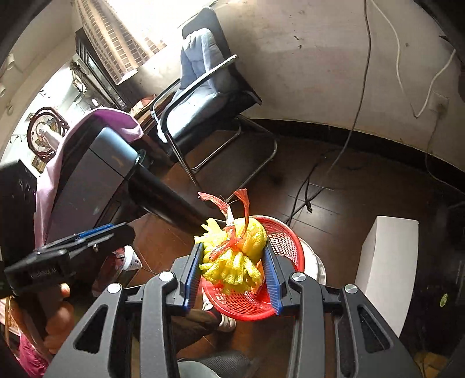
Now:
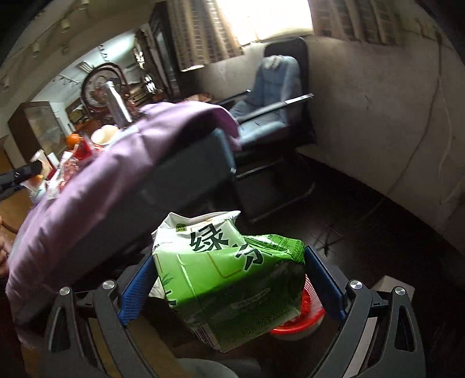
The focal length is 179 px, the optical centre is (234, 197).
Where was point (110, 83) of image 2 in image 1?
[46, 126]
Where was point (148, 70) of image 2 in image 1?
[92, 95]
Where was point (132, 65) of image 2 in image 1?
[78, 97]
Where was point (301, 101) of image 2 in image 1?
[224, 65]
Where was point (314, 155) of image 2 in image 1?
[267, 114]
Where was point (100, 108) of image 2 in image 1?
[48, 151]
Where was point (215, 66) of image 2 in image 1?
[146, 67]
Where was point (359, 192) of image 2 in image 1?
[326, 135]
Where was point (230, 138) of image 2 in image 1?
[122, 131]
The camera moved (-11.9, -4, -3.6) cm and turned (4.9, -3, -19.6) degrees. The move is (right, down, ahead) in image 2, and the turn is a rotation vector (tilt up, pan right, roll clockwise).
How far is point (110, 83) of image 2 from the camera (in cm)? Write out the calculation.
Same point in image 1: (46, 126)
Lens distortion: too large to triangulate
Estimated depth ≈ 46.3 cm
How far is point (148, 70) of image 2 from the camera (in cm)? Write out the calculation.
Same point in image 1: (92, 95)
Lens distortion: too large to triangulate
Estimated depth ≈ 216.7 cm
